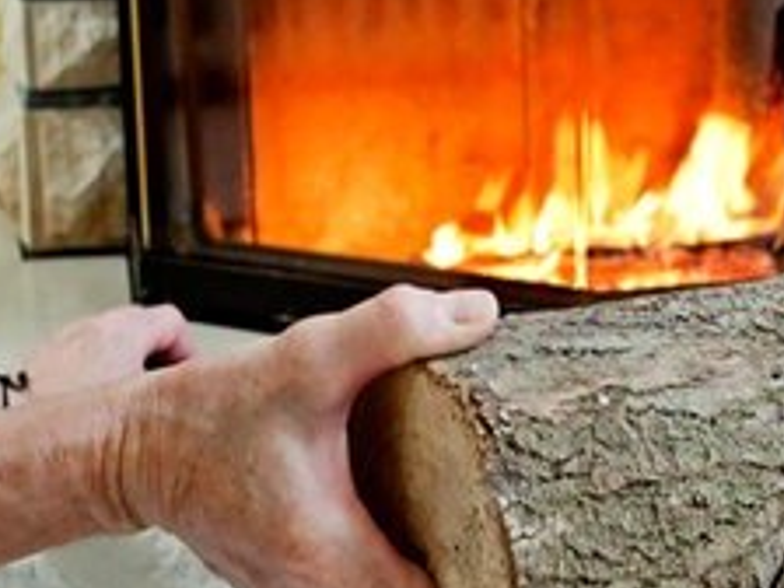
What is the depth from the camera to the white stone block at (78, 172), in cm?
228.3
